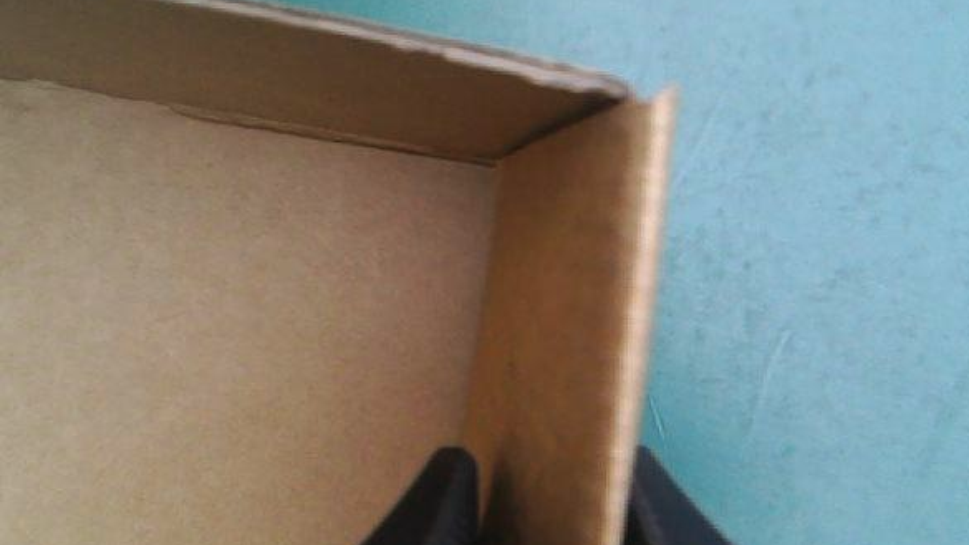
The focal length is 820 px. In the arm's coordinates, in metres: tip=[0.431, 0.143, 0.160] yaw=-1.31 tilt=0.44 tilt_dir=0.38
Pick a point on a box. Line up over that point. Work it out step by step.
Box: at (247, 295)
Spot straight below the gripper: (548, 448)
Error right in the picture: about -0.064 m
Error up in the picture: about 0.034 m
Picture right, in the arm's axes = (cos(yaw), sin(yaw)) = (cos(-1.31), sin(-1.31)) = (0.258, -0.966)
Picture up, in the arm's axes = (-sin(yaw), cos(yaw)) = (0.966, 0.258)
Move = error right * picture right + error up * picture up = -0.064 * (0.258, -0.966) + 0.034 * (0.966, 0.258) = (0.016, 0.071) m
New position = tip + move = (0.431, 0.143) + (0.016, 0.071) = (0.447, 0.214) m
Length of the move = sqrt(0.016^2 + 0.071^2) = 0.073 m
Lined up already (within 0.02 m)? 0.073 >= 0.02, so no
